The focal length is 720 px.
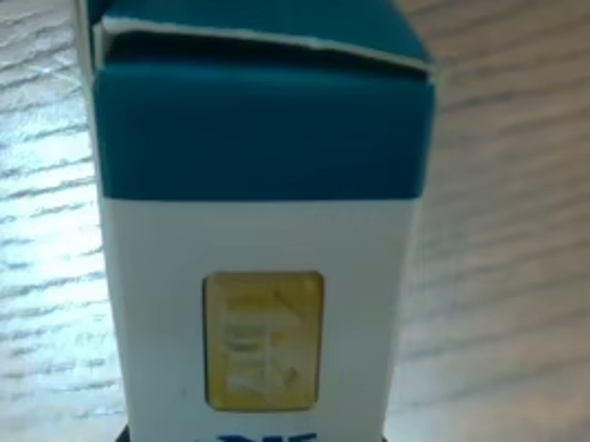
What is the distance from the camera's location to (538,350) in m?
0.157

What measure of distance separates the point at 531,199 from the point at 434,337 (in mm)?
36

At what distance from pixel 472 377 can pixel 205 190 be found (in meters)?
0.131

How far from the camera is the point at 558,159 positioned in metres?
0.133

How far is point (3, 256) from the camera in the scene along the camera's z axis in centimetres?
13.8

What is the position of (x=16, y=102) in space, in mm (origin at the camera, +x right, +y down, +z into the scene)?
(-49, -21, 121)

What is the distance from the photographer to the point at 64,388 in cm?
15.7

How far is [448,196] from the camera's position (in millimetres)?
136

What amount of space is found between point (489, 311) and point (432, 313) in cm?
1.2

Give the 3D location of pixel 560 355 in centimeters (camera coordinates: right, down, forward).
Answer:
(5.6, 2.9, 15.8)

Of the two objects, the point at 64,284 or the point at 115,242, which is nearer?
the point at 115,242

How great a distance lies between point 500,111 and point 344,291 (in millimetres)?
91

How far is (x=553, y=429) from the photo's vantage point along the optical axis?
17.0 centimetres

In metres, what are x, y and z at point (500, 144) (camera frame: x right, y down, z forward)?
(0.037, -0.014, 0.131)

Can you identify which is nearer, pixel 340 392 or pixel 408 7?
pixel 340 392

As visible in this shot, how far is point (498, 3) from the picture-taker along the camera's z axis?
0.117m

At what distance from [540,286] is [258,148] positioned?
0.394 ft

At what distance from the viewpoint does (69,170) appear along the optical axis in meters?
0.129

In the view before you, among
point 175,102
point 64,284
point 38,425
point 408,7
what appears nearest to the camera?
point 175,102

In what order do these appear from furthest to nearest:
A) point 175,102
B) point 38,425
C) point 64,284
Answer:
point 38,425 → point 64,284 → point 175,102

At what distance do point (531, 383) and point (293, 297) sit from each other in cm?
13.1

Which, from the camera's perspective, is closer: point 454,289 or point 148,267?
point 148,267

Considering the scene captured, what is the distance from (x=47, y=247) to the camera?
0.137m
